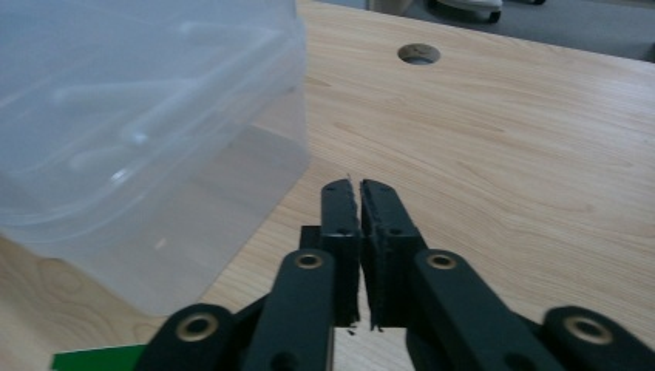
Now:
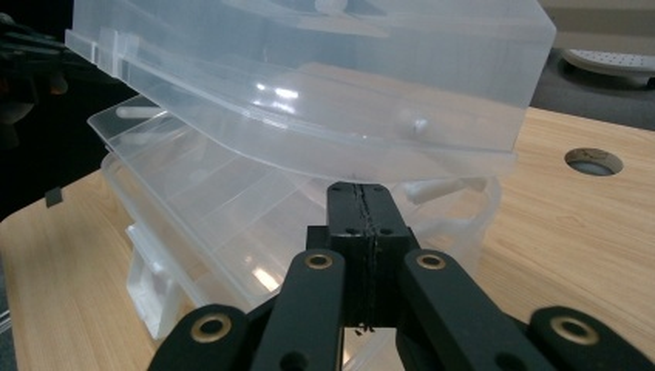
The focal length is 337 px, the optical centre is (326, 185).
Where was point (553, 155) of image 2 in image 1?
[388, 51]
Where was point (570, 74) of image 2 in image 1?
[434, 9]
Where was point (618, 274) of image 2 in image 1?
[425, 137]
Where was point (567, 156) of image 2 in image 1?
[400, 52]
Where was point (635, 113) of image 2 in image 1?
hidden
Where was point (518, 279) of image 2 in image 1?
[347, 151]
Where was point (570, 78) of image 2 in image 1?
[434, 12]
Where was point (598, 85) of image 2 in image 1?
[454, 19]
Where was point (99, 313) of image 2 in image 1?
out of view
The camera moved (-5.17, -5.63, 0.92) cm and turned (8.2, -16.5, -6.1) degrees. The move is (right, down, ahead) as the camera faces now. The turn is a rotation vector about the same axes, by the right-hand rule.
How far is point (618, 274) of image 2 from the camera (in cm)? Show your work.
Same point in image 1: (425, 137)
Lens distortion: small
Corrected for the turn = (425, 137) rotated by (-8.2, 16.5, 6.1) degrees = (545, 200)
Disparity in y = 200 - 274 = -74 px
Pixels from centre = 200 - 185 = 15 px
Depth = (focal length · move down - pixels from centre · move ahead) / disparity = (337 · (-5.63) - 15 · 0.92) / (-74) = (-1897.31 - 13.8) / (-74) = -1911.11 / (-74) = 25.8 cm
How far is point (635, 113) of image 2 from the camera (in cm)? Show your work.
Same point in image 1: hidden, so can't triangulate
Depth ≈ 133.6 cm
